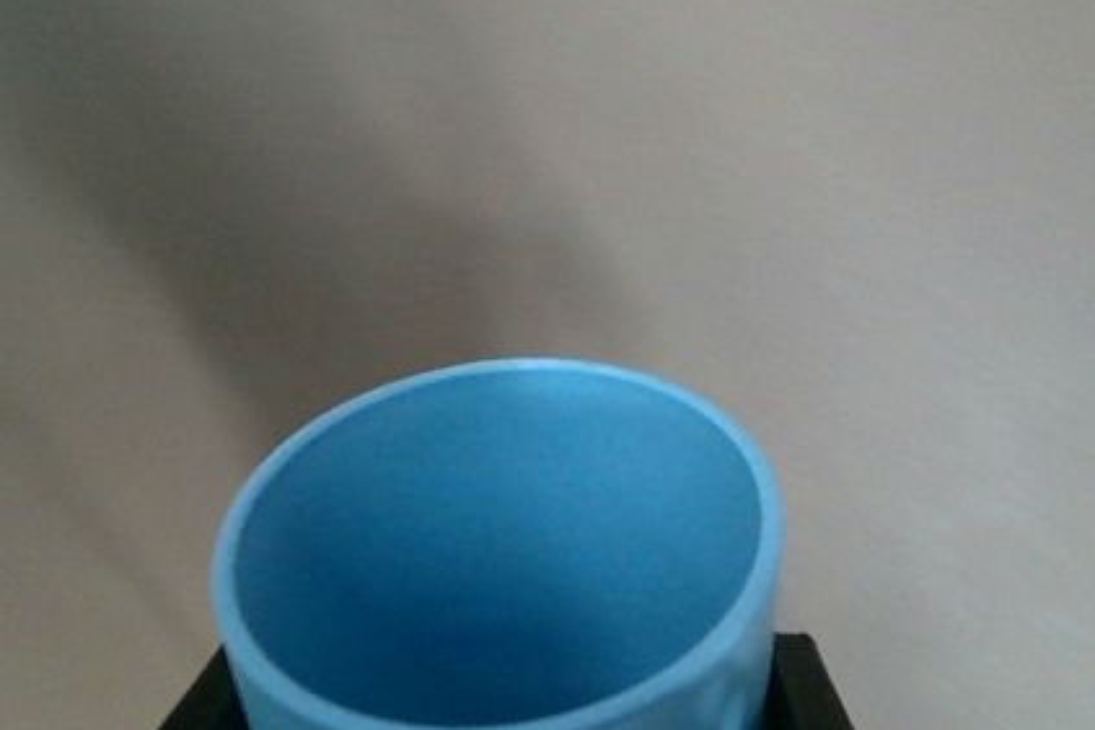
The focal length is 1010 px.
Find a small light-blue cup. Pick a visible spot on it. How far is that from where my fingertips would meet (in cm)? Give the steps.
Where the fingertips would meet: at (520, 668), depth ≈ 16.4 cm
Small light-blue cup: at (495, 578), depth ≈ 18.3 cm
Forward = object depth - fingertip depth = 18.3 - 16.4 = 1.9 cm
Right of the fingertips ≈ -0.6 cm
Down from the fingertips ≈ -1.0 cm
Total distance = √(forward² + right² + down²) = √(1.9² + (-0.6)² + (-1.0)²) = 2.2 cm
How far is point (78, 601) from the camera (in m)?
0.30
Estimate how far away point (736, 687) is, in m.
0.12
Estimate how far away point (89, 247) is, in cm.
28.1
